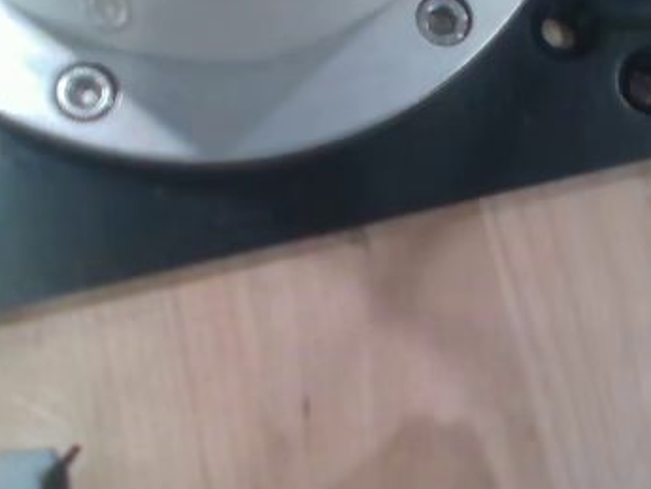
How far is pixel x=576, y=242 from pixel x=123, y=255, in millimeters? 73 mm.
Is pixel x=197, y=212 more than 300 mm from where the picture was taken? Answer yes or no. No.
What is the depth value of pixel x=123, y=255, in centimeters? 18.0 cm.
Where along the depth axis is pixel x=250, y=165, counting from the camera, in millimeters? 175 mm.
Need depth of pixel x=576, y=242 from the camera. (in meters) 0.188 m.
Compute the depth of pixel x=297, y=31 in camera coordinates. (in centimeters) 16.5 cm.
